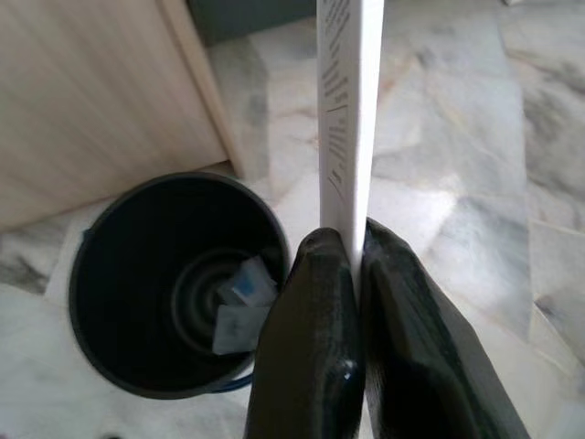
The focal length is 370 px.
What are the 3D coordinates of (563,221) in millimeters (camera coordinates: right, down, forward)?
(587, 12, 790)

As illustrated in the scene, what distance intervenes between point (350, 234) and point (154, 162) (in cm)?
66.3

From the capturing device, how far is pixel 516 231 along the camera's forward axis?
0.785 m

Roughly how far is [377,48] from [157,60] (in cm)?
45.5

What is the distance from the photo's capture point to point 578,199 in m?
0.804

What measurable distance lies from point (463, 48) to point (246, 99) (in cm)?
54.8

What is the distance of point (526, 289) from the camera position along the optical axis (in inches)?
29.43

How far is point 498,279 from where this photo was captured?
75.4 centimetres

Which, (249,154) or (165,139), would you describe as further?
(249,154)

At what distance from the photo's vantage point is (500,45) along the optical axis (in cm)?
90.0

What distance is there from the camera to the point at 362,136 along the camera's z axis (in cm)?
7.0

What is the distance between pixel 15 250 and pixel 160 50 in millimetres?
654

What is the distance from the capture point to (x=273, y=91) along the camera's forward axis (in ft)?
2.920

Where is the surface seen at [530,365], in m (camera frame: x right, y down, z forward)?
(0.460, 0.285, 0.705)

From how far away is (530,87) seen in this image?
0.871m

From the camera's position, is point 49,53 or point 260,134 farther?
point 260,134

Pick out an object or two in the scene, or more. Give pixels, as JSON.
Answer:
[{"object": "long flat white carton", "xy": [345, 111]}]

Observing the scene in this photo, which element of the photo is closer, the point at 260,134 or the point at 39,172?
the point at 39,172
